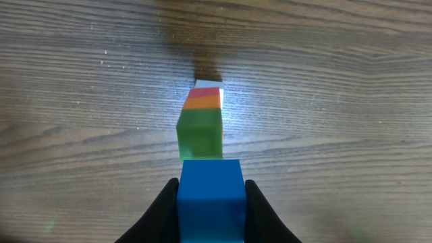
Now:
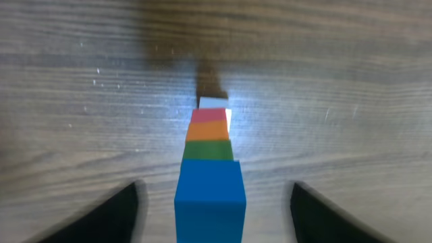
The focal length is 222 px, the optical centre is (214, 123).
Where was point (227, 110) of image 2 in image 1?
[221, 89]
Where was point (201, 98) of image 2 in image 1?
[197, 80]
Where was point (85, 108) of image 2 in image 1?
[92, 86]
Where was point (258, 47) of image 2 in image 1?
[250, 35]
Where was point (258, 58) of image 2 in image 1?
[250, 45]
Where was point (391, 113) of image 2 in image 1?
[371, 101]
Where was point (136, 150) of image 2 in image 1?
[137, 127]
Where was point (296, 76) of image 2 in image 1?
[284, 63]
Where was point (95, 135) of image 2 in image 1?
[100, 112]
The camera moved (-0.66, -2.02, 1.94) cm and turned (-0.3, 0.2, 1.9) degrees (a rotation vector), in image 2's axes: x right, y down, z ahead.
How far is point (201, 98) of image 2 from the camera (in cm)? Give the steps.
Match in image 1: (197, 80)
Lens distortion: small
Without the rotation = (197, 80) rotated by (0.3, -0.2, -1.9) degrees = (195, 79)
Shift in y = 79 - 98 = -19 px
Pixels from centre = 79 - 123 = -44 px
Depth = (focal length · move down - pixels from centre · move ahead) / shift = (222 · (-2.02) - (-44) · 1.94) / (-19) = (-448.44 - (-85.36)) / (-19) = -363.08 / (-19) = 19.1 cm
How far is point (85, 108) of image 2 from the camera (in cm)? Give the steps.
Match in image 1: (92, 86)
Lens distortion: small
Without the rotation = (92, 86) rotated by (0.3, -0.2, -1.9) degrees = (90, 89)
Shift in y = 89 - 108 = -19 px
Pixels from centre = 89 - 123 = -34 px
Depth = (focal length · move down - pixels from centre · move ahead) / shift = (222 · (-2.02) - (-34) · 1.94) / (-19) = (-448.44 - (-65.96)) / (-19) = -382.48 / (-19) = 20.1 cm
